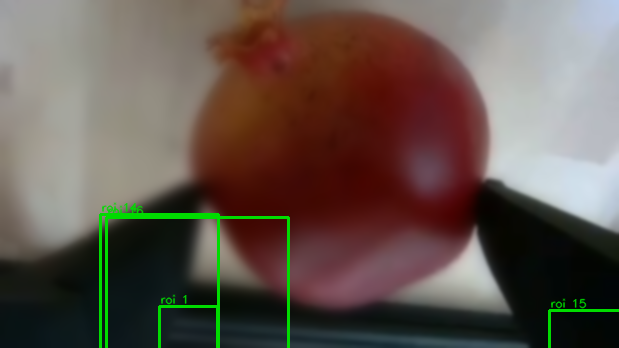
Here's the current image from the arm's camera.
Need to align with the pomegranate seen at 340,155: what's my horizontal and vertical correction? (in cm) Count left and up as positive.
0.3, 1.9
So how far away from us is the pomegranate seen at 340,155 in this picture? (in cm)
9.0
